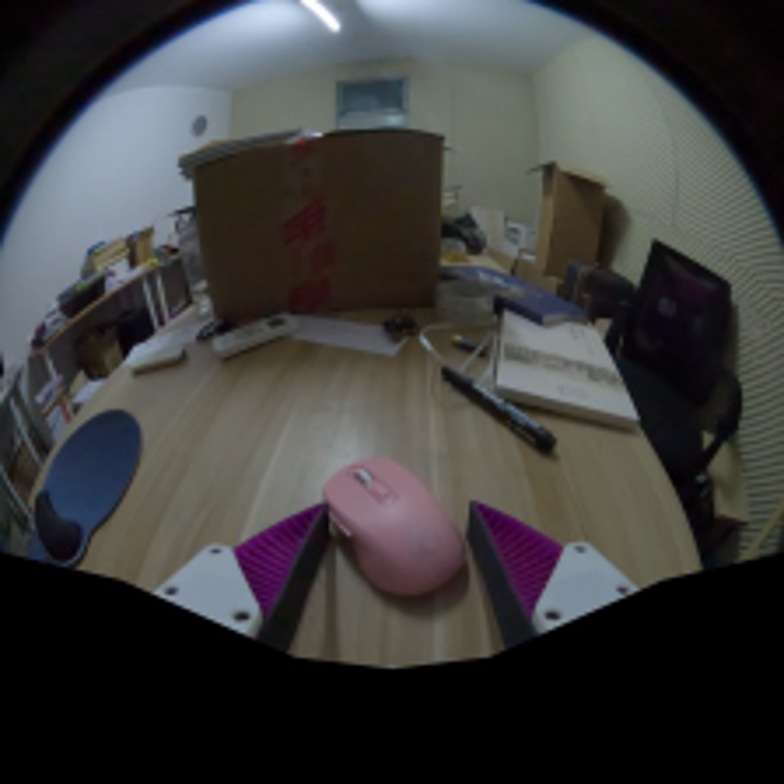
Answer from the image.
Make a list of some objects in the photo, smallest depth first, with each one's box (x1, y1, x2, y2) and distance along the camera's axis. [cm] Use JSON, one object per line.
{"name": "pink computer mouse", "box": [322, 458, 466, 595], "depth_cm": 15.2}
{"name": "black pen", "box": [441, 368, 556, 452], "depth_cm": 25.0}
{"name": "white book", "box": [497, 312, 640, 427], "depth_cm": 32.9}
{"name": "black pen", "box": [452, 336, 486, 357], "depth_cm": 39.1}
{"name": "brown cardboard box", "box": [192, 130, 444, 322], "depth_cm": 41.5}
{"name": "white power strip", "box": [214, 315, 298, 357], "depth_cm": 42.4}
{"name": "white paper sheet", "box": [290, 315, 406, 357], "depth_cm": 46.1}
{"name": "dark blue book", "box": [494, 284, 588, 326], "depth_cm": 47.9}
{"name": "brown cardboard box", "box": [532, 161, 606, 280], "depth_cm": 140.9}

